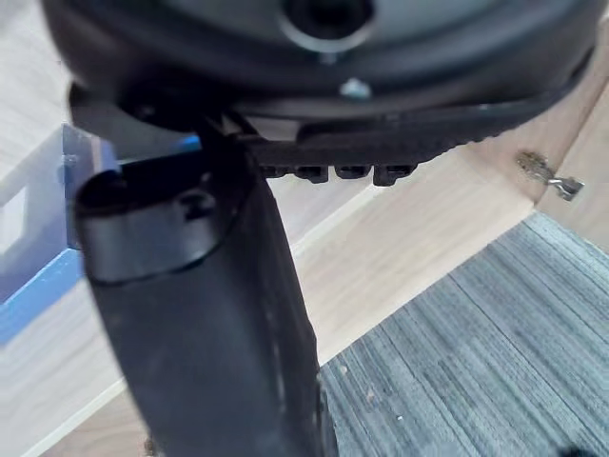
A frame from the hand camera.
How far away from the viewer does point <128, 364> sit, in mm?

50 millimeters

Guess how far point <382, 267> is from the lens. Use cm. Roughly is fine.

63 centimeters

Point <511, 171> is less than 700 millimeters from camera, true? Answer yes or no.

Yes

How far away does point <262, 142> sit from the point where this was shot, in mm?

64 millimeters

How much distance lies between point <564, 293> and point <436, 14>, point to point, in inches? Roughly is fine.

27 inches

